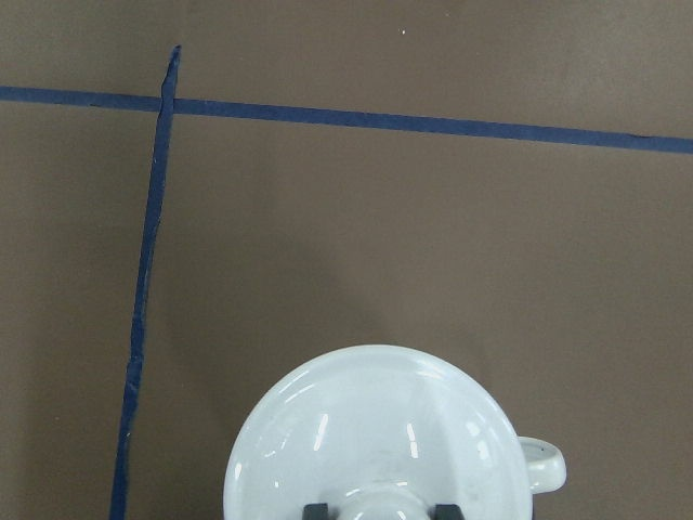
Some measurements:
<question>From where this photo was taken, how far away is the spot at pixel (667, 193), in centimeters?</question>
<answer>31.4 cm</answer>
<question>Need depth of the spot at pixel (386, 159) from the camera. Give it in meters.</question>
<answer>0.319 m</answer>
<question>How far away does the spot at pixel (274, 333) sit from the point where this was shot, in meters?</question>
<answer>0.313 m</answer>
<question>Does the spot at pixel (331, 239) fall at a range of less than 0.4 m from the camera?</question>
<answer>yes</answer>
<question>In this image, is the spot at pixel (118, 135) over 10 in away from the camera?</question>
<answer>yes</answer>
